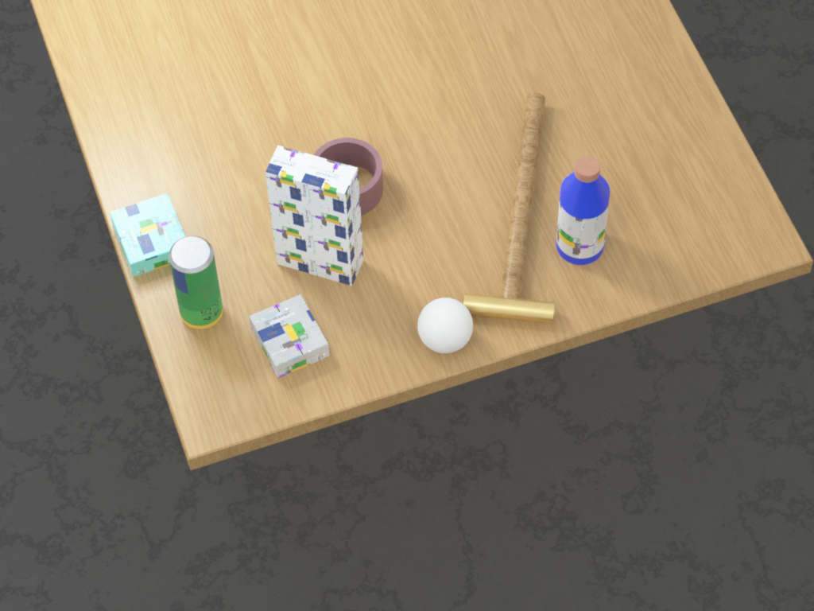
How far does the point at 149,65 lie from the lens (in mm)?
2820

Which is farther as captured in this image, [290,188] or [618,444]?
[618,444]

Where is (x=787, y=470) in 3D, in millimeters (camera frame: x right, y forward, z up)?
(606, 3387, -263)

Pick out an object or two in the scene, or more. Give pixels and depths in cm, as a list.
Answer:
- bottle (583, 213): 254.6 cm
- can (195, 282): 250.5 cm

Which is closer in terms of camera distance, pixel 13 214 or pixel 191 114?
pixel 191 114

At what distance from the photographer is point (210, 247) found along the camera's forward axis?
250.5cm

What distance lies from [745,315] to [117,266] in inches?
41.80

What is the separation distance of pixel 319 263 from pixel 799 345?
1179mm

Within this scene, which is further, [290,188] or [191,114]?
[191,114]

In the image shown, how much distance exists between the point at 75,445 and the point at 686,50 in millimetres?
1230

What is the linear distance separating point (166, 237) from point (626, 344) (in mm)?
1109

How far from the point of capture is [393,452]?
3.416m

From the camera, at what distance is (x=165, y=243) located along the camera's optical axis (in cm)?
263.2

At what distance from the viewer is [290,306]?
2580 mm

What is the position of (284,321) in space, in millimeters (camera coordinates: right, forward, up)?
(-148, 2569, -19)

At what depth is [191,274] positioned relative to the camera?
98.08 inches

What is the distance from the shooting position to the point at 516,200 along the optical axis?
266.6cm

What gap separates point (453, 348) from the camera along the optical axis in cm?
254.2
